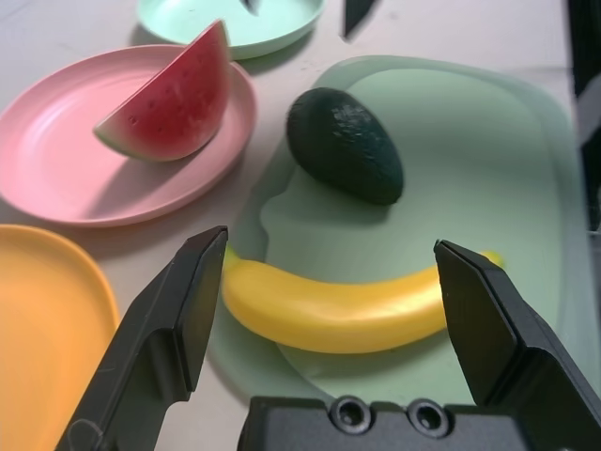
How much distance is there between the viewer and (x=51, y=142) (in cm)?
29.3

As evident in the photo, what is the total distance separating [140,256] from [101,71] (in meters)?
0.19

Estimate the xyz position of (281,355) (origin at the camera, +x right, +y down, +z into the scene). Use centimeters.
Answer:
(-1.0, 7.0, 20.2)

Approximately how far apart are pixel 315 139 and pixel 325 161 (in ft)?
0.05

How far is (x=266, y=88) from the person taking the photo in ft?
1.08

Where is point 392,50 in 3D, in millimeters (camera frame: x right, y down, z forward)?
(90, -172, 357)

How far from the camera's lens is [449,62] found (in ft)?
1.14

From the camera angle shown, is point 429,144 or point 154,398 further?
point 429,144

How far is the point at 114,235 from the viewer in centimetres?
25.1

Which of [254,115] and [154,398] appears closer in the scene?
[154,398]

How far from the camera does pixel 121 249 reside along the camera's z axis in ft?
0.81

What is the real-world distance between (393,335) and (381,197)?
0.09 metres

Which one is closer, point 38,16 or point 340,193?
point 340,193

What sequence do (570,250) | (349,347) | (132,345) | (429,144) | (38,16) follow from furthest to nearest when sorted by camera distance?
(38,16)
(429,144)
(570,250)
(349,347)
(132,345)

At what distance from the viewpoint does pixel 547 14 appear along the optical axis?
393 mm

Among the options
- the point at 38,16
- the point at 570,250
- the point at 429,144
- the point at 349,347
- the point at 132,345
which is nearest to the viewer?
the point at 132,345

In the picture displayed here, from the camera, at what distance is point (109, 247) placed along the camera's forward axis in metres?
0.25

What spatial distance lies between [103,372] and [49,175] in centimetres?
26.4

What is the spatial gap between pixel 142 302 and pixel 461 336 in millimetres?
85

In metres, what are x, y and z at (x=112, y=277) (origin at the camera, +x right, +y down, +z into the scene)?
(-0.119, 0.032, 0.234)

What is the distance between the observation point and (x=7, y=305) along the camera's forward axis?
224 millimetres

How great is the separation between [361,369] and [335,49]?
298mm

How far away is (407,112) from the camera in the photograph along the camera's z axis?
0.31 metres
